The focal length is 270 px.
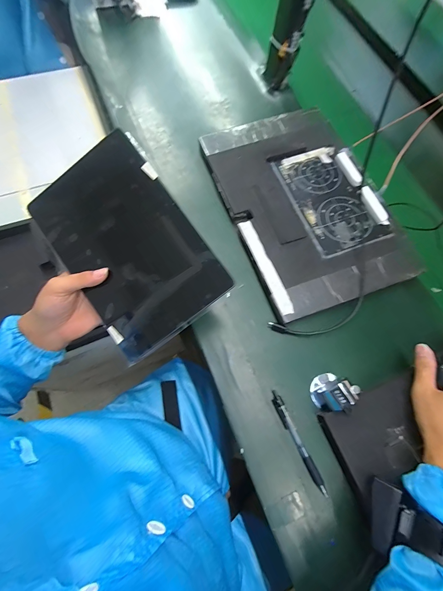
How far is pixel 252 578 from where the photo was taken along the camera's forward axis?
1.530ft

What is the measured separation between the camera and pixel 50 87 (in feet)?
2.450

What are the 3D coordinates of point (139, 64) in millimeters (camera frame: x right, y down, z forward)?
(-188, -529, 620)

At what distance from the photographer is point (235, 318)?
1.404ft

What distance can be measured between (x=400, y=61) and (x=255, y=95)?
32.27 inches

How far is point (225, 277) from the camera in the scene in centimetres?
32.7

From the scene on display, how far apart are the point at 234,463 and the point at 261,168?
570 mm

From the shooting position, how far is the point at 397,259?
440 mm

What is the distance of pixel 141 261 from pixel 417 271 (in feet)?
1.386

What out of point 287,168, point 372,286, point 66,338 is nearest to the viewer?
point 66,338

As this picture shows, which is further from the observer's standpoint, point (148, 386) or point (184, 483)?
point (148, 386)

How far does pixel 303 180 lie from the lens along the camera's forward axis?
487 mm

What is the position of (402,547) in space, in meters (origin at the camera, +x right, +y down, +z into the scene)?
(0.193, 0.269, 0.290)

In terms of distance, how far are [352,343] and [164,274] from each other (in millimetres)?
302

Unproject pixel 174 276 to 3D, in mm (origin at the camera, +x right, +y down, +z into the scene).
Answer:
(-57, -23, 334)

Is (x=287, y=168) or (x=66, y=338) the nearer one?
(x=66, y=338)

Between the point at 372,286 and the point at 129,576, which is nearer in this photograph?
the point at 129,576

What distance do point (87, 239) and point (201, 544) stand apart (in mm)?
415

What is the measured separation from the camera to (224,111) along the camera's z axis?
57.9 centimetres

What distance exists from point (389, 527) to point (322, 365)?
191mm

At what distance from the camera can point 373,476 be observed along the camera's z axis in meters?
0.345

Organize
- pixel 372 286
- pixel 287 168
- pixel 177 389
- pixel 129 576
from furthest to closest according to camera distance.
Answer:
pixel 177 389, pixel 287 168, pixel 372 286, pixel 129 576

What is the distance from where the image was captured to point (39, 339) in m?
0.350
